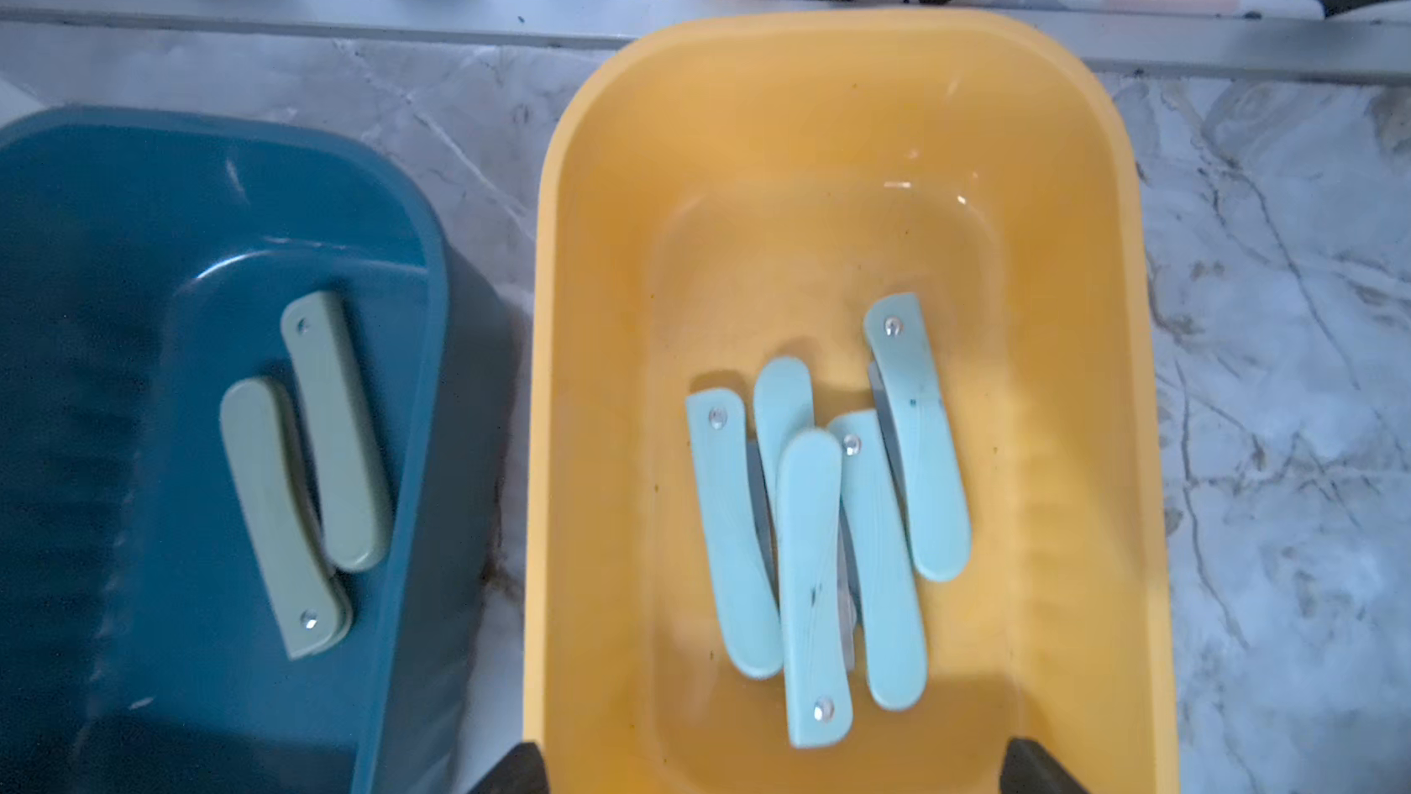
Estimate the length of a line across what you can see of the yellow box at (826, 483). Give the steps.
Real size ≈ 16.4 cm
Opposite edges: (530, 491), (1160, 476)
Size in the image = √((1160 − 530)² + (491 − 476)²) = 630 px
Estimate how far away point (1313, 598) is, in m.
0.204
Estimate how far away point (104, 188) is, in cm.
18.2
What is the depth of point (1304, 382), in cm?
21.1
